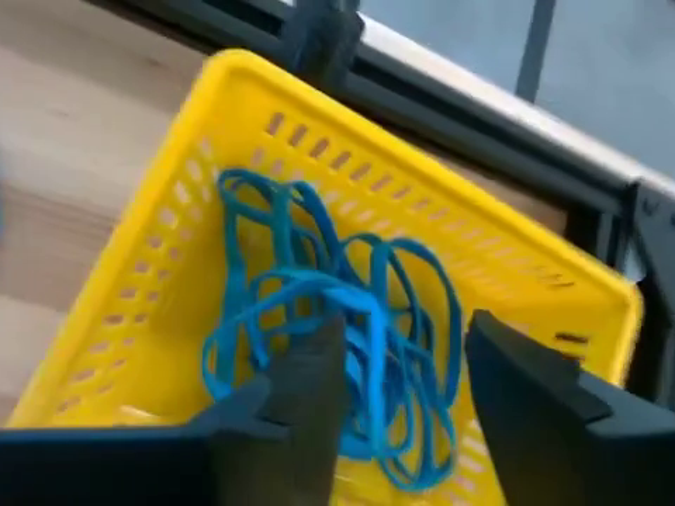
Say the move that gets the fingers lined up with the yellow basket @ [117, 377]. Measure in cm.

left 8.5, down 2.6

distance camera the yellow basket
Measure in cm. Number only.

13.4

